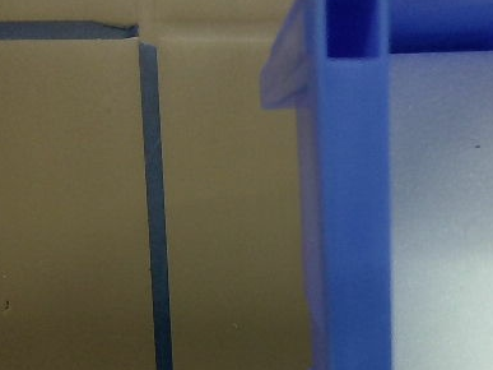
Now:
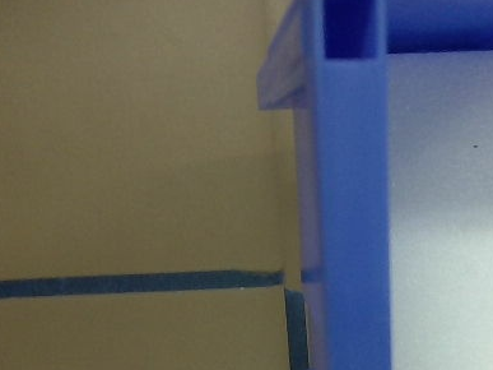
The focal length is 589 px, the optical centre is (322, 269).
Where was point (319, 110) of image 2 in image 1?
moved
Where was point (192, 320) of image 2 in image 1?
[54, 70]
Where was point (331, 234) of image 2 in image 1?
moved
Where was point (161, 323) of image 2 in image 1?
[24, 72]
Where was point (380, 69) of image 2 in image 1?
moved
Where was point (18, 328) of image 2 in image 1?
out of view
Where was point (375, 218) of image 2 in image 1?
moved
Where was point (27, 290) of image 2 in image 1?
out of view
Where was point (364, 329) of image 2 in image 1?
moved
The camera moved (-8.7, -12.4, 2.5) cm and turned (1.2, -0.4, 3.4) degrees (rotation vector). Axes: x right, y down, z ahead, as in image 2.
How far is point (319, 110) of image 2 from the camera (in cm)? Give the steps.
In image 1: it moved, so can't triangulate
Estimated depth ≈ 9.9 cm
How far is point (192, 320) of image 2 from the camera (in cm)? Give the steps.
In image 1: (54, 70)
Lens distortion: small
Without the rotation = (54, 70) rotated by (-1.2, 0.4, -3.4) degrees = (50, 100)
Shift in y = 100 − 320 = -220 px
Pixels from centre = 100 − 269 = -169 px
Depth = (focal length × move down − pixels from centre × move ahead) ÷ shift = (589 × (-12.4) − (-169) × 2.5) ÷ (-220) = (-7303.6 − (-422.5)) ÷ (-220) = -6881.1 ÷ (-220) = 31.3 cm
